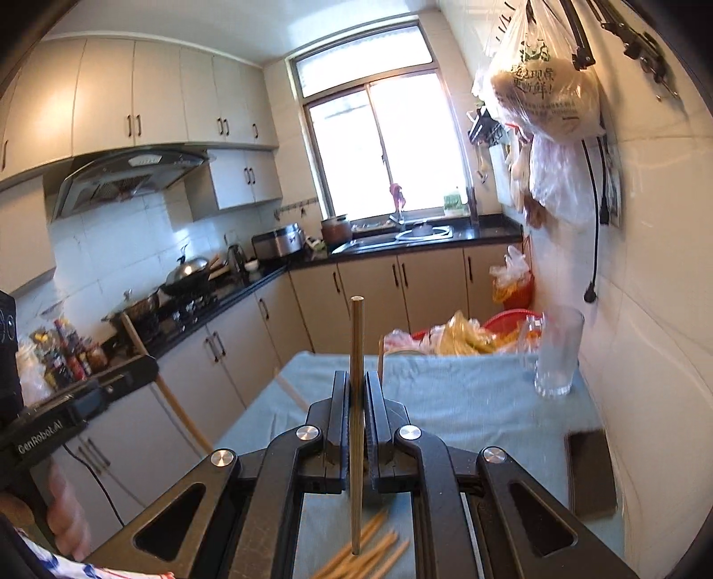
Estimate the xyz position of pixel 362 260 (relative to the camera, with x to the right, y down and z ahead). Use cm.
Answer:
(6.4, -26.8, 154.9)

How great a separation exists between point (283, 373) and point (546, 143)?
2.823ft

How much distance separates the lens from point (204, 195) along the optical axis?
4.831 ft

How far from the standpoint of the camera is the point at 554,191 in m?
0.466

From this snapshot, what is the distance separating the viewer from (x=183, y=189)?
1.496 meters

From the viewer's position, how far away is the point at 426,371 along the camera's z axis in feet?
1.829

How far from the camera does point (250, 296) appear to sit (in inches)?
55.65

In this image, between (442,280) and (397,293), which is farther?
(397,293)

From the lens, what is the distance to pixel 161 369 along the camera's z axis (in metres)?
0.879

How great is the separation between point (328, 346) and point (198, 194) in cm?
139.1

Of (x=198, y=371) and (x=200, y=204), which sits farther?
(x=200, y=204)

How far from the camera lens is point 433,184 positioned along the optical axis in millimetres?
1794

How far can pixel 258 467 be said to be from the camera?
0.212 ft

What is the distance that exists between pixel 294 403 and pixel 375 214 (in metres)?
1.798

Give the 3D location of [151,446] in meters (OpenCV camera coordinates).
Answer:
(-0.789, 0.549, 0.762)

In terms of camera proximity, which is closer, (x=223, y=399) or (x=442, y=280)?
(x=223, y=399)

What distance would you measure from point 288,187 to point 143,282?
1.360m
